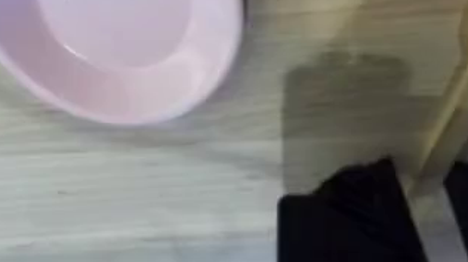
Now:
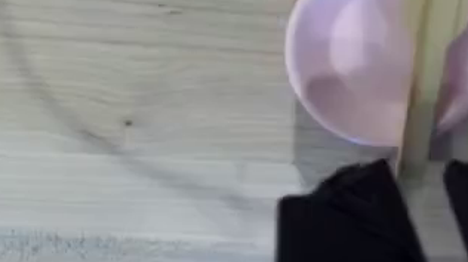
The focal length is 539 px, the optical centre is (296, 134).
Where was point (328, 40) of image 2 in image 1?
[34, 6]
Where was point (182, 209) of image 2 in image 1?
out of view
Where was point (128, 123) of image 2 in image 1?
out of view
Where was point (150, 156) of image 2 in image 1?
out of view
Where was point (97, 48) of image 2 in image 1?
out of view
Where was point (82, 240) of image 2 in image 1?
out of view
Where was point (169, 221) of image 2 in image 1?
out of view
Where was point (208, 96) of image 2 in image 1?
out of view
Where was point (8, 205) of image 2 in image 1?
out of view
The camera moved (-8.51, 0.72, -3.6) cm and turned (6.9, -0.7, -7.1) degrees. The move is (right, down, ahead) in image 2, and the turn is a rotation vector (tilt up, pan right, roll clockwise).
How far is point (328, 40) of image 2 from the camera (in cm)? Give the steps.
Match in image 1: (34, 6)
Lens distortion: small
With the camera's turn undone = (34, 6) rotated by (-6.9, 0.7, 7.1) degrees = (62, 44)
Parallax in x = 62 - 328 = -266 px
Pixels from centre = 62 - 296 = -234 px
Depth = (focal length * move right - pixels from centre * move ahead) / parallax = (539 * (-8.51) - (-234) * (-3.6)) / (-266) = (-4586.89 - 842.4) / (-266) = -5429.29 / (-266) = 20.4 cm
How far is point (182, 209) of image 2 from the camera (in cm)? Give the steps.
Match in image 1: out of view, so can't triangulate
Depth: about 25.2 cm
